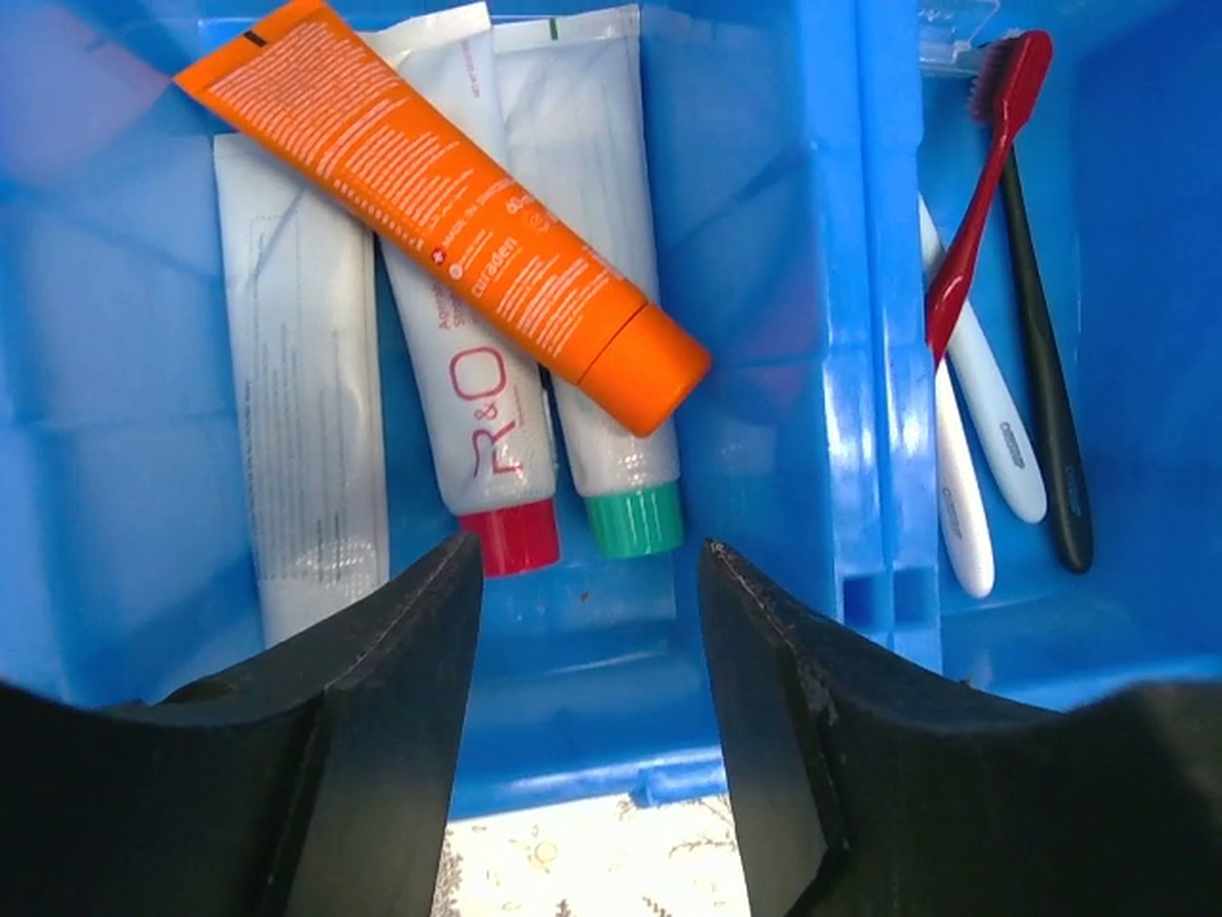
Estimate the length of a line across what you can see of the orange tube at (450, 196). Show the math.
Actual size ~ 14.8 cm
Endpoints: (241, 36), (696, 384)
Size in the image = sqrt((696 - 241)**2 + (384 - 36)**2) = 573 px
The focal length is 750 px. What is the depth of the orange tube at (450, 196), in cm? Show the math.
Depth = focal length * actual size / size in the image = 750 * 14.8 / 573 = 19.4 cm
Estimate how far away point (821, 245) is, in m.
0.13
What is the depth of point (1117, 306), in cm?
24.4
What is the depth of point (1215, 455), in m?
0.22
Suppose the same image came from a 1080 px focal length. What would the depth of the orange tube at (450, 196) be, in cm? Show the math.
Depth = focal length * actual size / size in the image = 1080 * 14.8 / 573 = 27.9 cm
